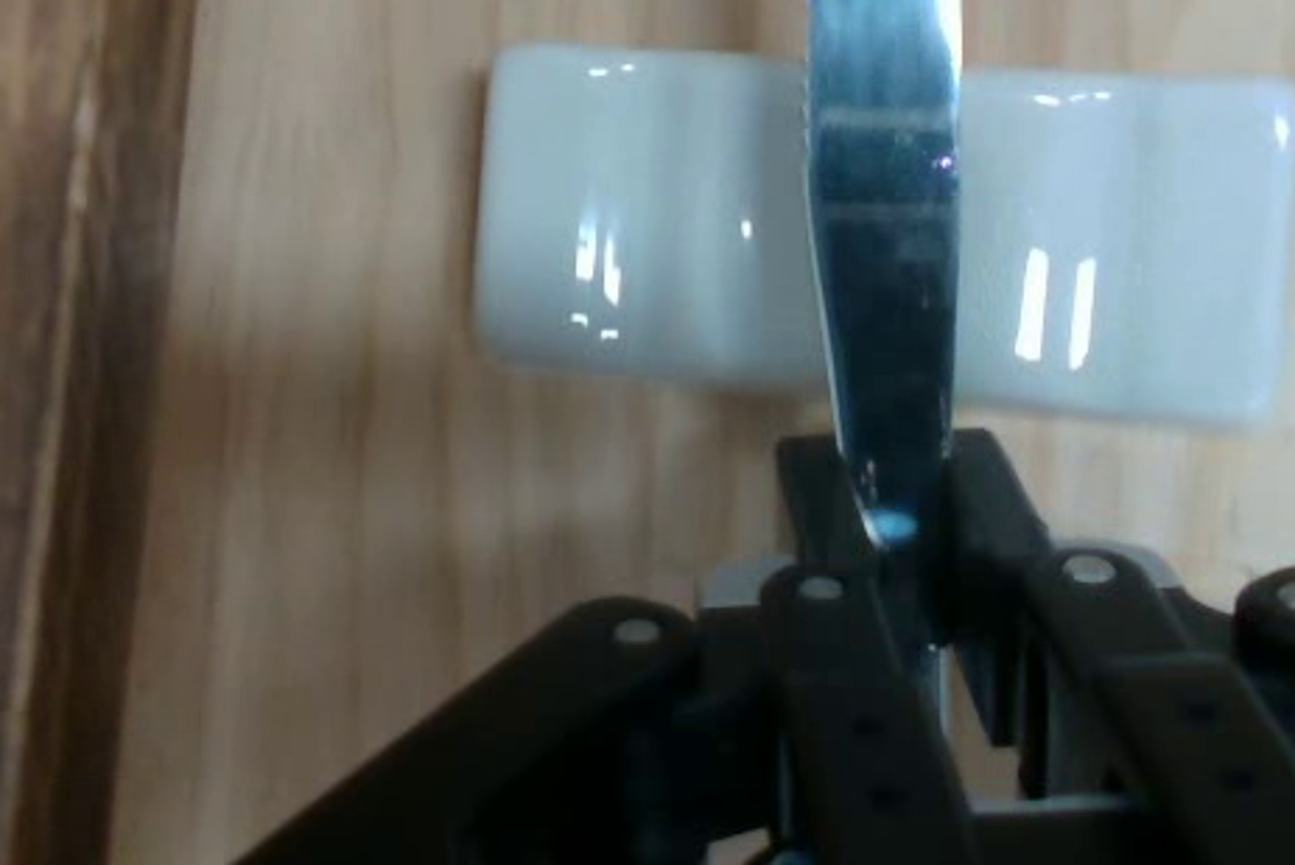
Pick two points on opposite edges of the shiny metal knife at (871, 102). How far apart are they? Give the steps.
True size ≈ 1.5 cm
Opposite edges: (809, 102), (957, 102)
Size in the image = 957 - 809 = 148 px
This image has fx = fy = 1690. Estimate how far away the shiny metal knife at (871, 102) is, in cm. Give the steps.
Depth = focal length · true size / size in the image = 1690 · 1.5 / 148 = 17.1 cm
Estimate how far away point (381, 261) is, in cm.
24.2
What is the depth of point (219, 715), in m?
0.236
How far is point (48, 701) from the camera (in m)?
0.130
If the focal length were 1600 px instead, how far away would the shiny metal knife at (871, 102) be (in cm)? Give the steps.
Depth = focal length · true size / size in the image = 1600 · 1.5 / 148 = 16.2 cm
